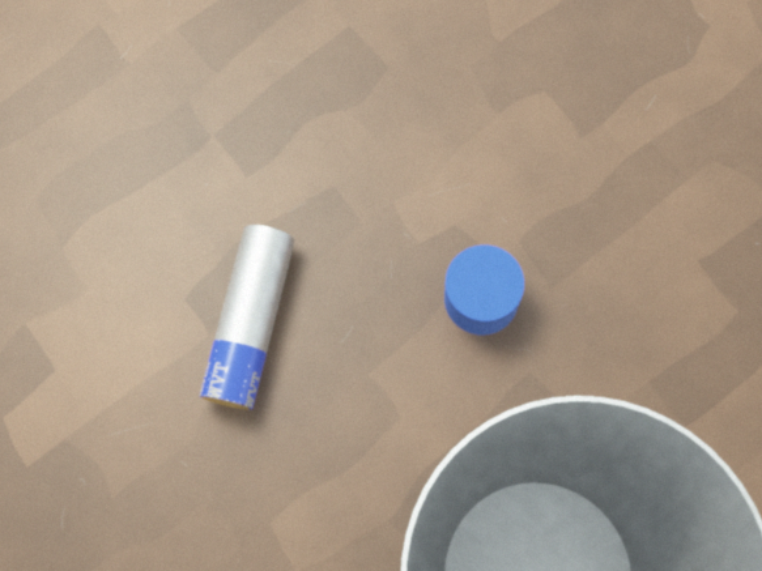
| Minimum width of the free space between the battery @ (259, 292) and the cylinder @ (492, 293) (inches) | 2.5 in |
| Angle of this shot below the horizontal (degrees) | 75° |
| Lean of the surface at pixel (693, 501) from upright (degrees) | 3° |
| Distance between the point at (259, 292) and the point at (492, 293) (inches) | 3.5 in |
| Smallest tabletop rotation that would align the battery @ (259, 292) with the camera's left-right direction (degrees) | 78° |
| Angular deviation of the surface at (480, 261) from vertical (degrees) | 90° |
